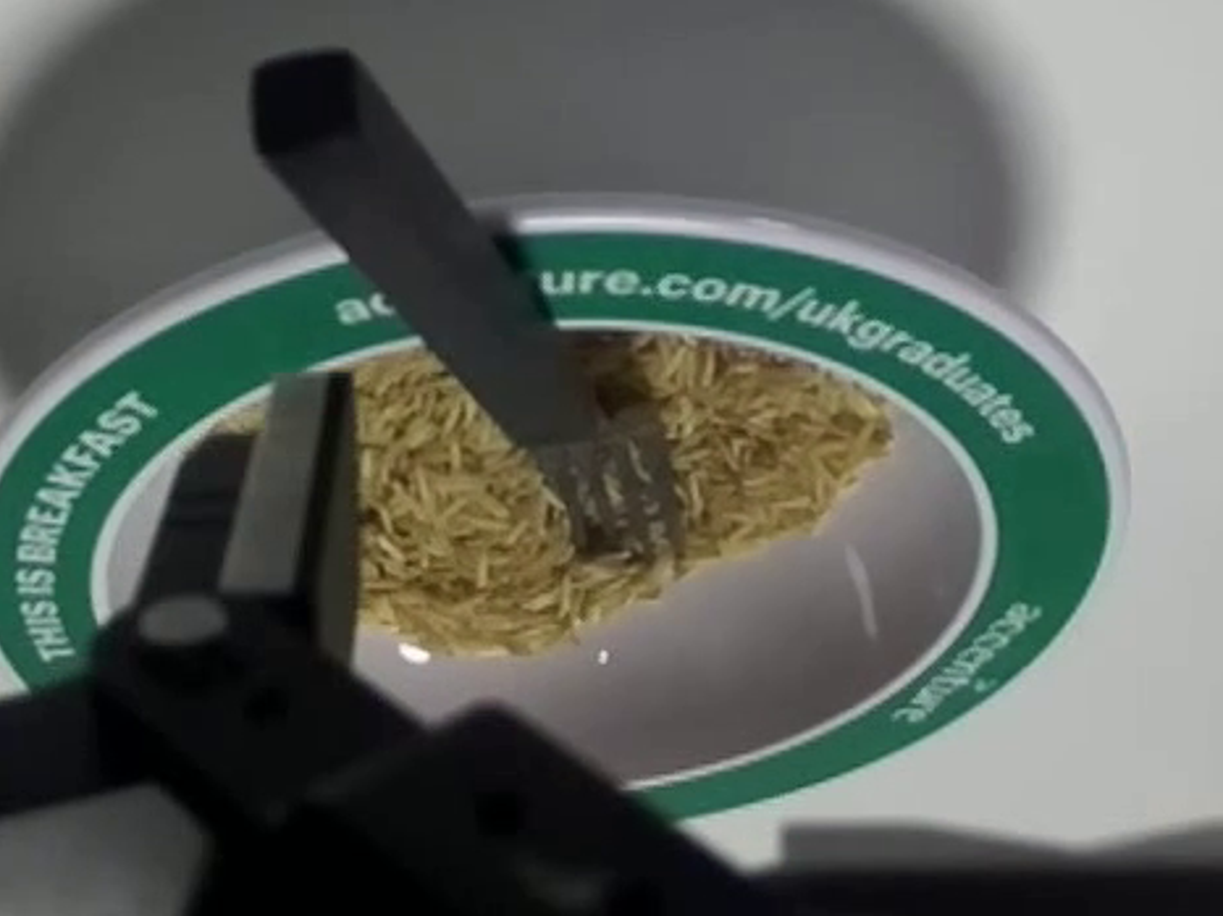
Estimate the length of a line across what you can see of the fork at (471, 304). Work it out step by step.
Physical size ~ 1.3 cm
Opposite edges: (423, 343), (523, 263)
Size in pixels = sqrt((523 - 423)**2 + (343 - 263)**2) = 128 px
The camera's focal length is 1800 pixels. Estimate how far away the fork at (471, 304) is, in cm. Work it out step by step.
Depth = focal length * physical size / size in pixels = 1800 * 1.3 / 128 = 18.3 cm
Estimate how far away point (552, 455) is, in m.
0.284
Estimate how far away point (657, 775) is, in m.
0.311
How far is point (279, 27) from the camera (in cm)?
24.1
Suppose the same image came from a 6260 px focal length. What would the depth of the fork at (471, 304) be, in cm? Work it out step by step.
Depth = focal length * physical size / size in pixels = 6260 * 1.3 / 128 = 63.6 cm
